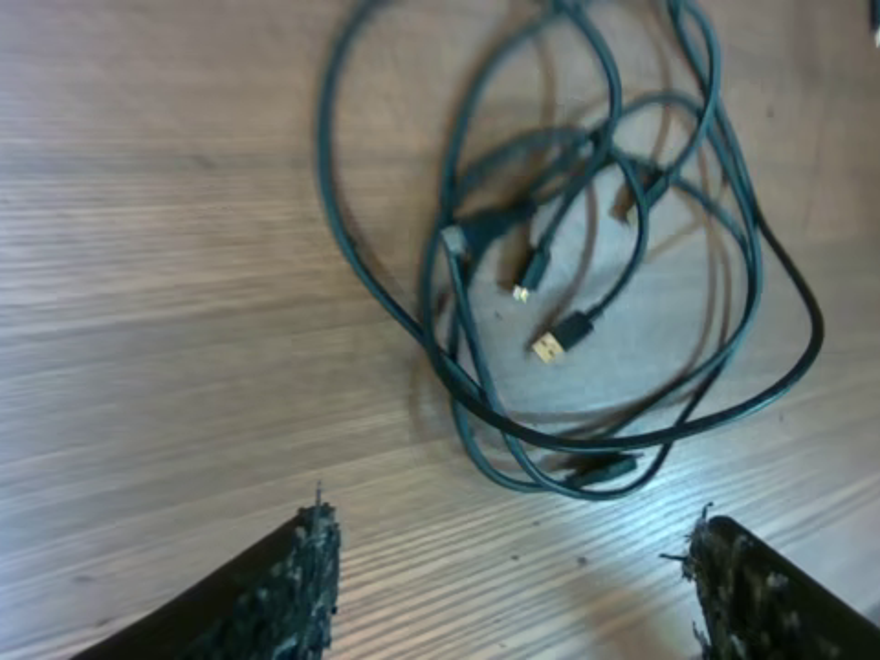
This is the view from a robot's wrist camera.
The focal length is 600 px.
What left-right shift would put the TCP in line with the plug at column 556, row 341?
Right by 0.6 in.
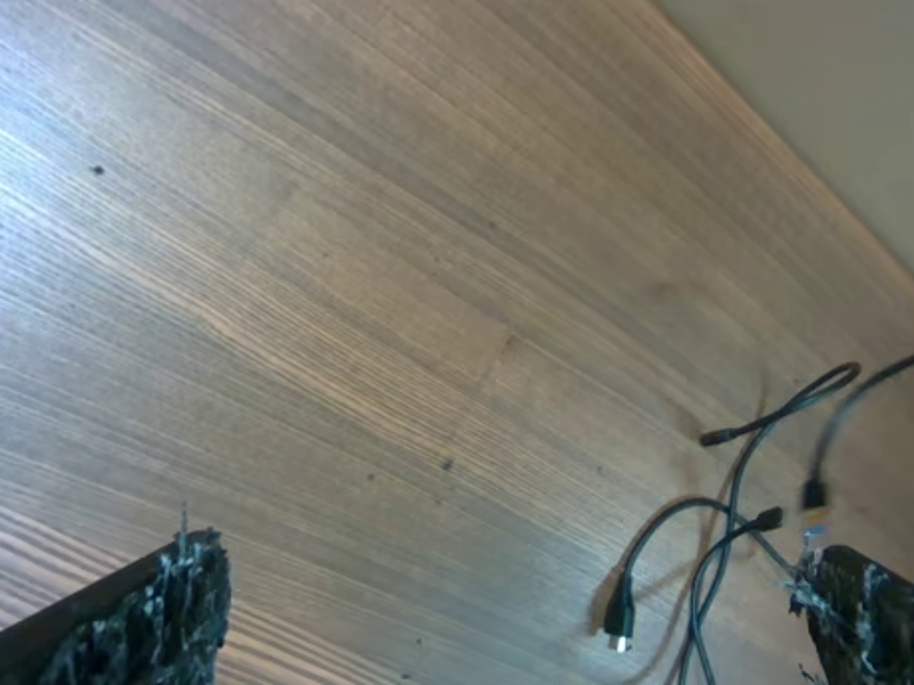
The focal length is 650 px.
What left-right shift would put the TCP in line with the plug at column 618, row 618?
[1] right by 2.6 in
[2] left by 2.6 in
1
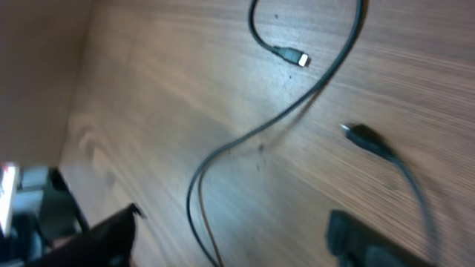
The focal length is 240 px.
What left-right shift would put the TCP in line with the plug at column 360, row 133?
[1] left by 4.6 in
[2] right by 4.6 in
2
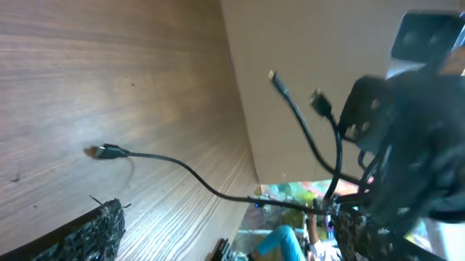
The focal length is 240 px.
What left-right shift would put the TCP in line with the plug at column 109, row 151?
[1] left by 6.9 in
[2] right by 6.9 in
1
